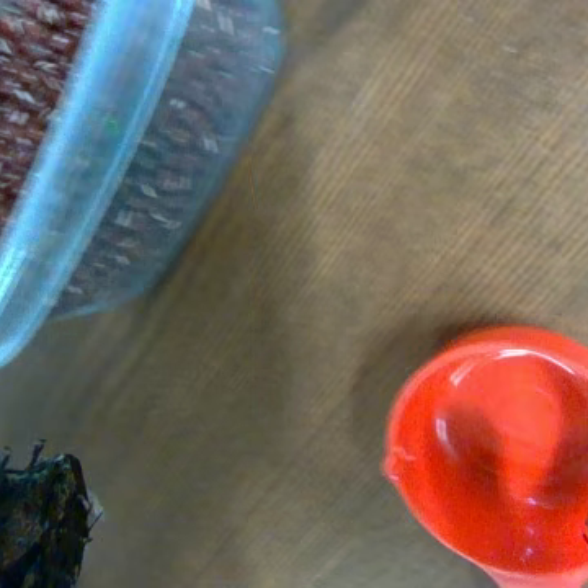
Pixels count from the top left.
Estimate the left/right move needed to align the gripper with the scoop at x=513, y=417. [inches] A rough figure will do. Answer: Approximately 2 inches to the right.
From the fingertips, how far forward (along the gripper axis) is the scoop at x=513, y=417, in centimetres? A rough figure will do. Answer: Approx. 5 centimetres.
